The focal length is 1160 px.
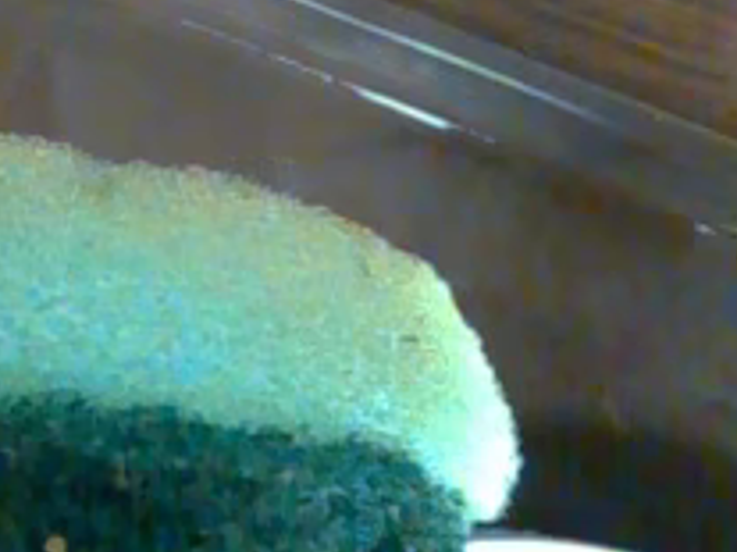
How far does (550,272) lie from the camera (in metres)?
0.231

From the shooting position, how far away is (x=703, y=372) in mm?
250

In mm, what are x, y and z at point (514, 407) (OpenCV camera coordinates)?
(26, 25, 237)

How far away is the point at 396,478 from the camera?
0.080 metres

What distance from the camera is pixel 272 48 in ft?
0.651

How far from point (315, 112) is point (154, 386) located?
0.445 feet

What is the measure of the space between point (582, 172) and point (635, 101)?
16 millimetres

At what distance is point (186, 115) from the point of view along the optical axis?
19.7 cm

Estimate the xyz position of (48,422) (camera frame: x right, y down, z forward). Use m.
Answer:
(-0.020, 0.009, 0.072)

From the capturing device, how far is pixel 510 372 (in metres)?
0.234

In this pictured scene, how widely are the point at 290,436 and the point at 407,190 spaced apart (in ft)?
0.465

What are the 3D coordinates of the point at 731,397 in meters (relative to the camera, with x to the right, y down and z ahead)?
(0.069, 0.024, 0.254)

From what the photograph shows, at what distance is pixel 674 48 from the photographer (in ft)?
0.747

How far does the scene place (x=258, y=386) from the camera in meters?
0.077

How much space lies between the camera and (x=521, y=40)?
216 mm
